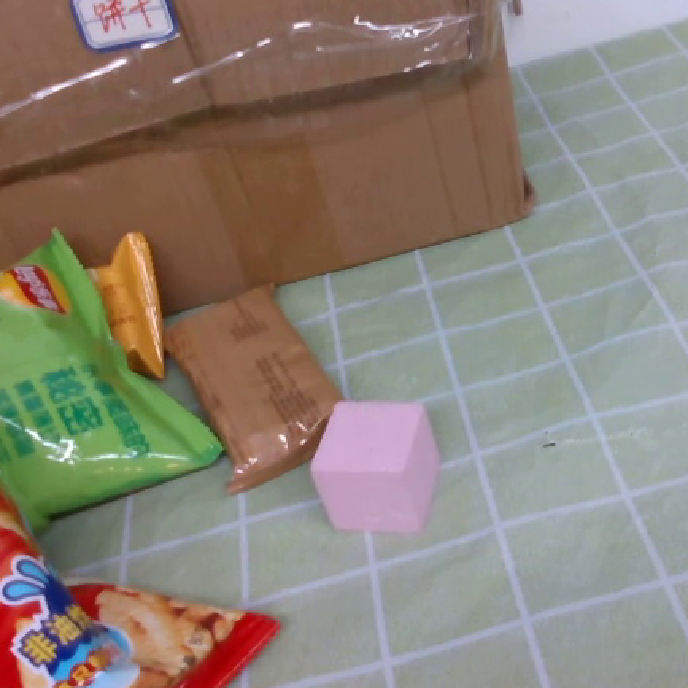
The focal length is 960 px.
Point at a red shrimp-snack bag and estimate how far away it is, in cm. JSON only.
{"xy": [40, 652], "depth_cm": 29.3}
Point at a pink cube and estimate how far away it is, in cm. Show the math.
Position in the image: (375, 461)
Opposite edges: (375, 402), (375, 529)
Size in pixels = 529 − 402 = 127 px
Real size ≈ 4.9 cm
Depth = focal length × real size ÷ size in pixels = 960 × 4.9 ÷ 127 = 37.0 cm
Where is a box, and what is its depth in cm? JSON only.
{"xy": [315, 123], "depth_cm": 45.0}
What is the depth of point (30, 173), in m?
0.44
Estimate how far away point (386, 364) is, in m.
0.45
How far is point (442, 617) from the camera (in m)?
0.34
